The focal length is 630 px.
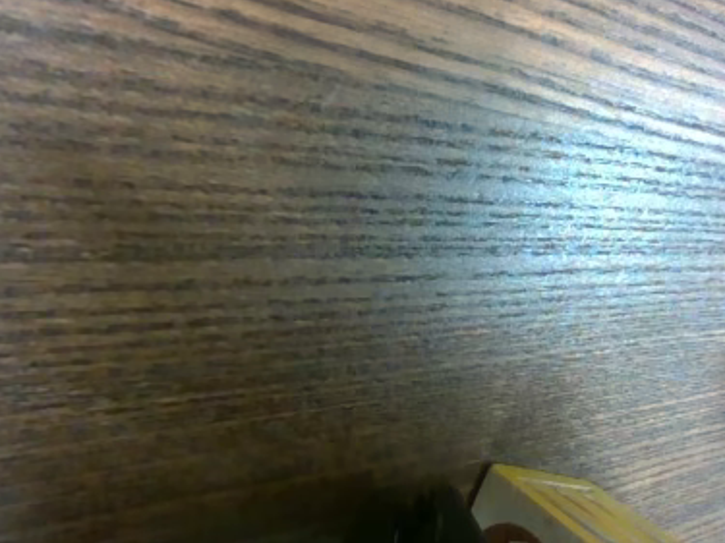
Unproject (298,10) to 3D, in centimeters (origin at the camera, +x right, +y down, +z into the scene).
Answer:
(-0.7, -3.0, 7.4)

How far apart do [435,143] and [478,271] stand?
0.021 metres

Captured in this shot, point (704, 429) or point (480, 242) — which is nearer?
point (480, 242)

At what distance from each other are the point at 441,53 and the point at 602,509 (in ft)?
0.255

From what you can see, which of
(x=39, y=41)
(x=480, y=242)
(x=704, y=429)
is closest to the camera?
(x=39, y=41)

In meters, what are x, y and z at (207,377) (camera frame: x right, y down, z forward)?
(-0.019, 0.013, 0.080)

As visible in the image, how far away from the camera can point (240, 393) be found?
0.082 metres

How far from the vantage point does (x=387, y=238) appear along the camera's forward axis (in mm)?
86

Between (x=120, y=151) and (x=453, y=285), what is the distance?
4.8cm

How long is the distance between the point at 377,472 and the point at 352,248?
0.118 feet

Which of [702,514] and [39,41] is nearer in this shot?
[39,41]

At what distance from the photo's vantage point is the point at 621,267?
109 mm

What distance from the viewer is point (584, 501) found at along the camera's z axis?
10.2 centimetres

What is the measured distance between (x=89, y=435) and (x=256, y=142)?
0.129 feet

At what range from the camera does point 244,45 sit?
72mm

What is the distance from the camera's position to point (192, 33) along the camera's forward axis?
7.0 centimetres

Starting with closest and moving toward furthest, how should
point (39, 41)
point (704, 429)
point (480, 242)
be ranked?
point (39, 41) → point (480, 242) → point (704, 429)

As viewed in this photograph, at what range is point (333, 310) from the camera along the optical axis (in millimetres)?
85

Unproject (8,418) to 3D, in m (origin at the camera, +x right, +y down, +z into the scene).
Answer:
(-0.038, 0.016, 0.071)

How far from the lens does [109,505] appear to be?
7.8 cm

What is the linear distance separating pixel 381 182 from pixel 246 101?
0.066ft

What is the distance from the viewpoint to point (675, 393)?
4.94 inches
